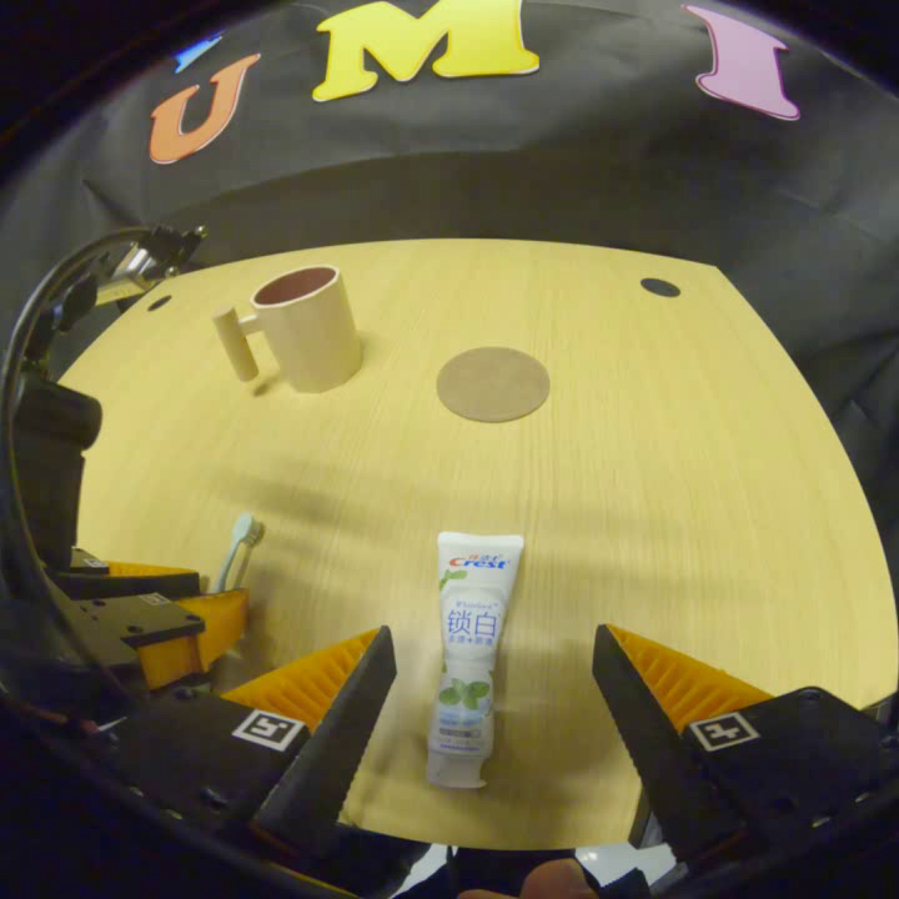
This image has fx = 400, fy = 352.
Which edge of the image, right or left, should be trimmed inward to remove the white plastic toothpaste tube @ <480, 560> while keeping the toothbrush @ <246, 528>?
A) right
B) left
A

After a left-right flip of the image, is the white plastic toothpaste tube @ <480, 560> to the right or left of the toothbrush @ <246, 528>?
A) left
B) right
A

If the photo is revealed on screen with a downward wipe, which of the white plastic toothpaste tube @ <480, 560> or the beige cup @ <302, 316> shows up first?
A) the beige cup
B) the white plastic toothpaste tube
A

